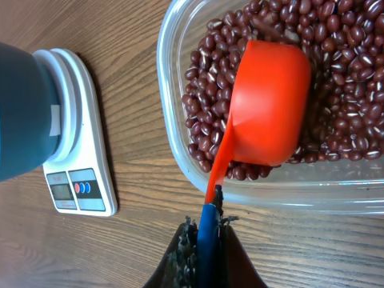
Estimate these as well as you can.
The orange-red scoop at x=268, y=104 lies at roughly 10.4 cm from the camera.
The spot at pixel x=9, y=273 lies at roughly 67.3 cm from the camera.
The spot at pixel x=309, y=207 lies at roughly 10.7 cm from the camera.
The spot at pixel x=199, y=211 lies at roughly 24.2 cm from the camera.
